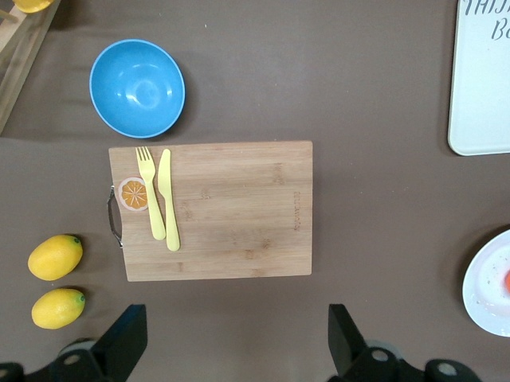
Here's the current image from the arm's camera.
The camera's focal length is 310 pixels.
Q: After a left-right mirror of this image, would the plate @ x=486, y=294 sit in the left or right half? Format: JSON
A: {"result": "left"}
Q: Which half of the picture (left or right) would you mask so that the orange @ x=131, y=187 disappears? Format: JSON
A: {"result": "left"}
Q: Once the photo is flipped left to right, which side of the frame holds the plate @ x=486, y=294, left or right? Format: JSON
A: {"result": "left"}
